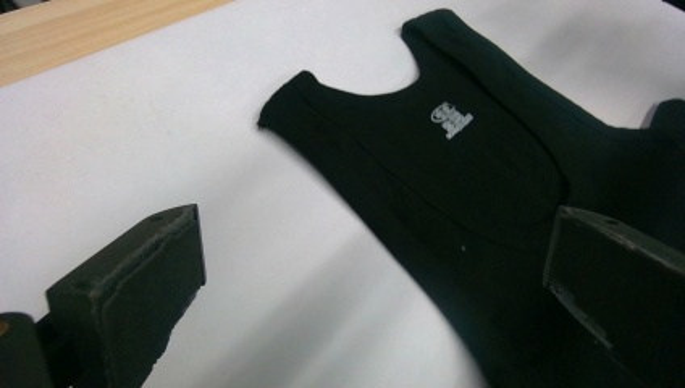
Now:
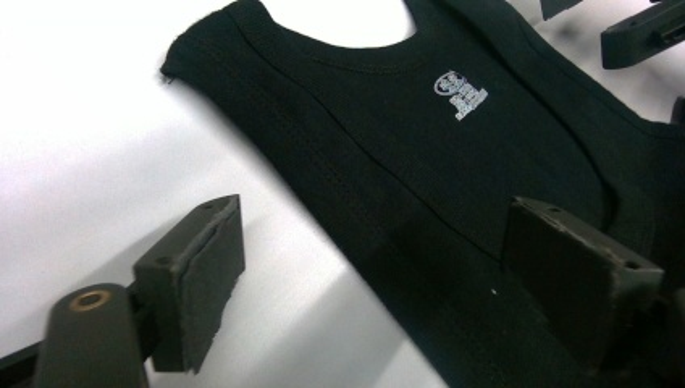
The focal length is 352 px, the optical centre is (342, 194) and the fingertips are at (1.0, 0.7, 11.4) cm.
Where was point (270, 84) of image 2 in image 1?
[321, 127]
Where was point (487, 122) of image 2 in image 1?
[470, 138]
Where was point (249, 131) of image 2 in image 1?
[310, 157]
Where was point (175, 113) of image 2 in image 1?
[266, 148]
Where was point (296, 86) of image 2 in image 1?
[337, 126]
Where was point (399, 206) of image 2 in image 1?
[402, 197]
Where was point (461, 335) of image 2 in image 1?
[438, 271]
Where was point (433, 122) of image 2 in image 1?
[429, 142]
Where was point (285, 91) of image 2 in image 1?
[330, 130]
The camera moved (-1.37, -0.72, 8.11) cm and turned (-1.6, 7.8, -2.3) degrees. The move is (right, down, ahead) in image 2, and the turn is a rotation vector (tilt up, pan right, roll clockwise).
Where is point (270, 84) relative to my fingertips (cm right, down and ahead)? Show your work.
Match in image 1: (321, 127)
Lens distortion: small
Without the rotation = (321, 127) rotated by (1.6, -7.8, 2.3) degrees = (275, 114)
Parallax in y = 114 - 84 = 30 px
Pixels from centre = 114 - 194 = -80 px
Depth = (focal length * move down - pixels from centre * move ahead) / parallax = (352 * (-0.72) - (-80) * 8.11) / 30 = (-253.44 - (-648.8)) / 30 = 395.36 / 30 = 13.2 cm
Right of the camera = (x - centre x) * depth / focal length = (270 - 342) * 13.2 / 352 = -2.7 cm
Down from the camera = (y - centre y) * depth / focal length = (84 - 194) * 13.2 / 352 = -4.1 cm
From the fingertips = (right, down, depth) - fingertips = (-2.7, -4.1, 13.2) - (1.0, 0.7, 11.4) = (-3.7, -4.8, 1.8) cm
Would the fingertips close on that exact spot? no
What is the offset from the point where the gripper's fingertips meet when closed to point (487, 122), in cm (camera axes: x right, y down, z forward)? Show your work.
Match in image 1: (470, 138)
Lens distortion: small
Without the rotation = (470, 138) rotated by (1.6, -7.8, 2.3) degrees = (421, 134)
Parallax in x = 421 - 487 = -66 px
Pixels from centre = 421 - 342 = 79 px
Depth = (focal length * move right - pixels from centre * move ahead) / parallax = (352 * (-1.37) - 79 * 8.11) / (-66) = (-482.24 - 640.69) / (-66) = -1122.93 / (-66) = 17.0 cm
Right of the camera = (x - centre x) * depth / focal length = (487 - 342) * 17.0 / 352 = 7.0 cm
Down from the camera = (y - centre y) * depth / focal length = (122 - 194) * 17.0 / 352 = -3.5 cm
From the fingertips = (right, down, depth) - fingertips = (7.0, -3.5, 17.0) - (1.0, 0.7, 11.4) = (6.0, -4.2, 5.6) cm
Would the fingertips close on that exact spot? no
